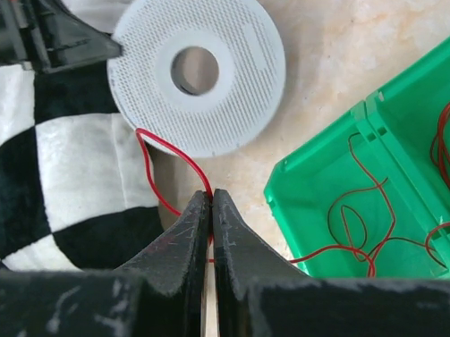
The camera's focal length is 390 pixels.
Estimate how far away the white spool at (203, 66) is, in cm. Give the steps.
Real size ≈ 20.2 cm
Edge pixels: (117, 24), (278, 103)
Size in pixels = √((278 - 117)² + (103 - 24)²) = 179 px
Distance = focal length × real size / size in pixels = 390 × 20.2 / 179 = 44.0 cm
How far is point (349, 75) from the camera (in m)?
0.434
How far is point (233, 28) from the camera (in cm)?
43.2
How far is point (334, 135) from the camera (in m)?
0.386
